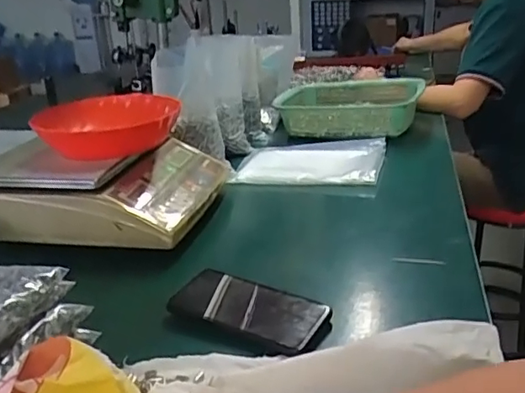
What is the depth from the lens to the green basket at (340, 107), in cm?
119.6
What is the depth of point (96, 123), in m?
0.79
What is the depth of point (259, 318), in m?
0.56
